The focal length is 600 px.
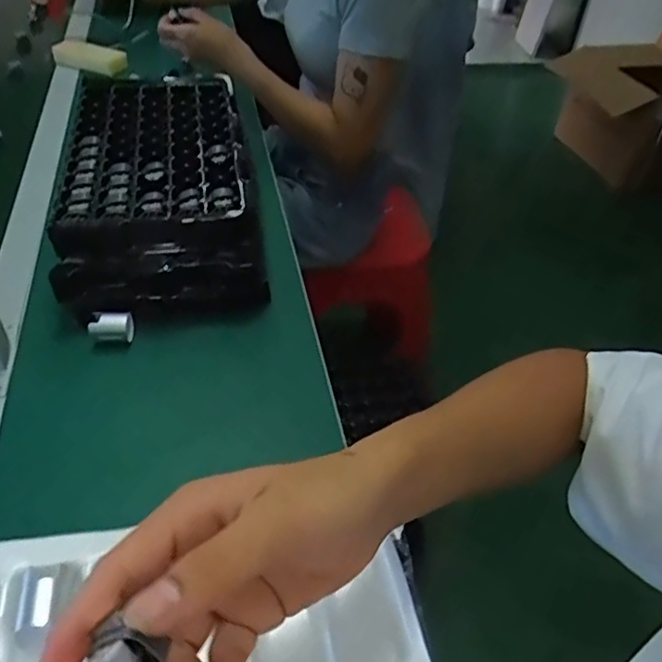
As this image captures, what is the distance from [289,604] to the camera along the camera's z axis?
28.1 cm

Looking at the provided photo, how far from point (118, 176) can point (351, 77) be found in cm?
42.3

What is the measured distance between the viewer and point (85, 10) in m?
1.397

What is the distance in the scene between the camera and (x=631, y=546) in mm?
368

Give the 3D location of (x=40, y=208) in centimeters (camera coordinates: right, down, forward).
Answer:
(-36.0, -15.2, 74.5)

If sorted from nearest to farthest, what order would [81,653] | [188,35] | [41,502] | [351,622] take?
[81,653] → [351,622] → [41,502] → [188,35]

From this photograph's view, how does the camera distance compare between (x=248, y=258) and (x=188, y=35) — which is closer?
(x=248, y=258)

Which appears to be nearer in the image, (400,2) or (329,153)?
(400,2)

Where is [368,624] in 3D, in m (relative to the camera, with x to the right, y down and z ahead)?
(0.022, 0.170, 0.349)

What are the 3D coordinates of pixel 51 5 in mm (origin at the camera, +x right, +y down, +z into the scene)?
(-525, -612, 1130)

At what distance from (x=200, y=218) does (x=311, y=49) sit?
49.5cm

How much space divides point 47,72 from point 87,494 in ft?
2.997

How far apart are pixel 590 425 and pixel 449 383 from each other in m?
0.589

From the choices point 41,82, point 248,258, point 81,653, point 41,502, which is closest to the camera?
point 81,653

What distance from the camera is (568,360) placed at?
0.426m

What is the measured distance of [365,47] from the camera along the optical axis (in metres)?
1.029

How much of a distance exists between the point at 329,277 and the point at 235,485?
2.896ft

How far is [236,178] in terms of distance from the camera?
0.725 metres

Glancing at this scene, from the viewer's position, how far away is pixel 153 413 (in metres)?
0.603

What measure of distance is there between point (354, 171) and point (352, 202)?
0.058 m

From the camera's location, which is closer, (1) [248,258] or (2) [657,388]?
(2) [657,388]

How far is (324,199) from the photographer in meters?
1.099

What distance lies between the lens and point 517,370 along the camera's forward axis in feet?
1.341
